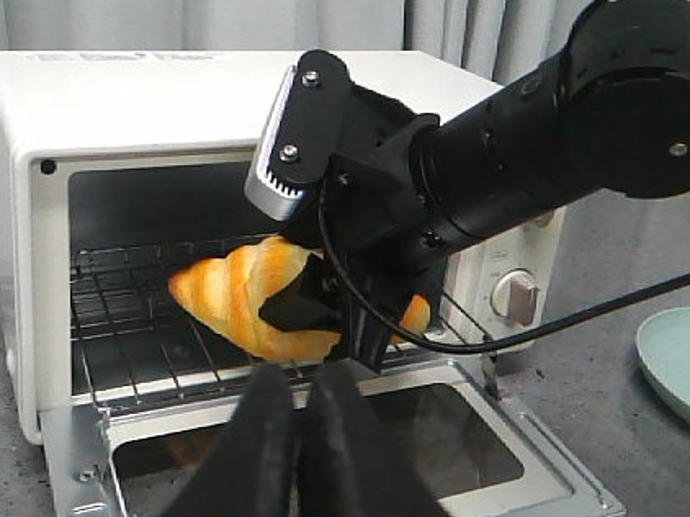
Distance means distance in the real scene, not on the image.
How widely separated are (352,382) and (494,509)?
369 mm

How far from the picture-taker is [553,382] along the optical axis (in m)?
0.623

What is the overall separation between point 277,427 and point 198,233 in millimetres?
497

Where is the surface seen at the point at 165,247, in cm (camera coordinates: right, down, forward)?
(-12.8, -0.7, 57.2)

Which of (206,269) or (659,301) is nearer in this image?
(206,269)

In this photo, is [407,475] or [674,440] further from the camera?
[674,440]

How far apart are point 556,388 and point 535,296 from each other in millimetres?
84

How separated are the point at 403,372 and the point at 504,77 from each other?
1.559 feet

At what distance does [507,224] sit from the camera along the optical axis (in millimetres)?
361

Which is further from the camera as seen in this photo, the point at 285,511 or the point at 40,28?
the point at 40,28

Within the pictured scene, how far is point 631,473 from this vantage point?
0.539 m

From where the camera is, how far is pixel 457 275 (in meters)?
0.555

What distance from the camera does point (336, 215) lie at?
391 mm

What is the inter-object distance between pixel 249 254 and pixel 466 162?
0.176 m

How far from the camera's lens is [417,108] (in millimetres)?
510

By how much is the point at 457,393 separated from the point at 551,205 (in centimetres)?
22.6

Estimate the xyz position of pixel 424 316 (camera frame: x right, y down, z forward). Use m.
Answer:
(0.042, 0.031, 0.436)

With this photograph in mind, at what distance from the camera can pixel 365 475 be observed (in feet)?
0.277

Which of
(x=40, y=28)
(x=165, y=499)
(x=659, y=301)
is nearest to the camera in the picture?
(x=165, y=499)

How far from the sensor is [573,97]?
299 millimetres

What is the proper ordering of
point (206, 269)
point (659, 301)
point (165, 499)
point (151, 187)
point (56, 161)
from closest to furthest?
1. point (56, 161)
2. point (165, 499)
3. point (206, 269)
4. point (151, 187)
5. point (659, 301)

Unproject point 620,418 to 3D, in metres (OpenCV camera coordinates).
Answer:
(0.193, 0.111, 0.592)

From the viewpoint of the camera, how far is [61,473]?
1.375 feet
